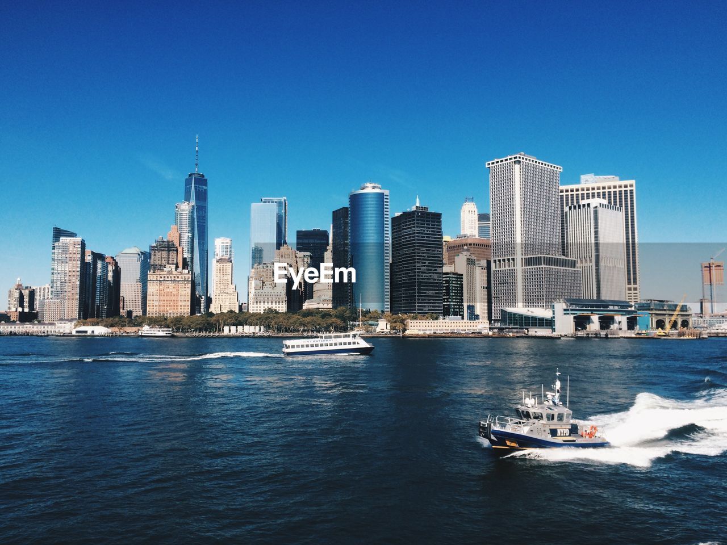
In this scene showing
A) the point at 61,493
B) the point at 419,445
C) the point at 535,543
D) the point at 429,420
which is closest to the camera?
the point at 535,543

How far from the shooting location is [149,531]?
33469mm

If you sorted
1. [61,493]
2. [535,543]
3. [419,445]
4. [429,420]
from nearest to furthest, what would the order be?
[535,543], [61,493], [419,445], [429,420]

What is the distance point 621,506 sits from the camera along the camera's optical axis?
3738 centimetres

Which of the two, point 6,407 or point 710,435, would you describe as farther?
point 6,407

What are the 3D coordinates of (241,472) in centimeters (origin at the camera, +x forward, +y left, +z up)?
(4422, 1008, -1657)

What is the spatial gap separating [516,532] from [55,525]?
96.9 feet

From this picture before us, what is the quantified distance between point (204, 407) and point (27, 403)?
87.9 ft

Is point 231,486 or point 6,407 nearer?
point 231,486

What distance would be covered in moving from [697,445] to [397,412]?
32724 millimetres

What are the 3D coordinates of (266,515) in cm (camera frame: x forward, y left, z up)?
(3569, 647, -1626)

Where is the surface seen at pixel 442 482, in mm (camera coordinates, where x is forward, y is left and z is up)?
(42000, -6185, -16545)

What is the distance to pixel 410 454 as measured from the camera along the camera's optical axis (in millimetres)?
49469

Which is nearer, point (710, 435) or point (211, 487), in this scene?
point (211, 487)

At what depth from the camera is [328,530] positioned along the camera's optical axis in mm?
33594

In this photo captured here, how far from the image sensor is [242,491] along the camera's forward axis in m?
39.9

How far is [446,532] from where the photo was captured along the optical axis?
33438mm

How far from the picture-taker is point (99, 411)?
70.4 metres

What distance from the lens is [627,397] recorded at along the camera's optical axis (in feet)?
261

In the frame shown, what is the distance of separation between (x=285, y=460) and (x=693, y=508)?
31632 millimetres

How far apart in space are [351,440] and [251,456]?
10550mm

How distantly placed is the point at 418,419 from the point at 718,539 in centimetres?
3477

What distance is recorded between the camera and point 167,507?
122 ft
